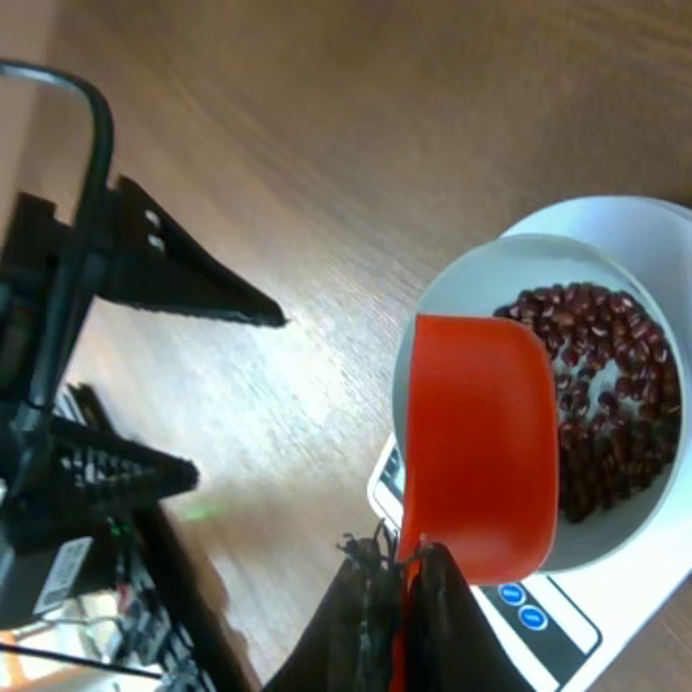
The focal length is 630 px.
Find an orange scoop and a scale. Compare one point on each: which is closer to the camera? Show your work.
Orange scoop: pixel (481, 395), depth ≈ 11.7 cm
Scale: pixel (566, 616), depth ≈ 27.8 cm
Depths: 11.7 < 27.8
Closer to the camera: orange scoop
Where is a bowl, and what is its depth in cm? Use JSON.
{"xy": [527, 260], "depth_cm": 24.5}
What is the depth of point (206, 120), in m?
0.529
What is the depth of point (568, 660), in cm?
27.9
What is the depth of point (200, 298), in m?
0.230
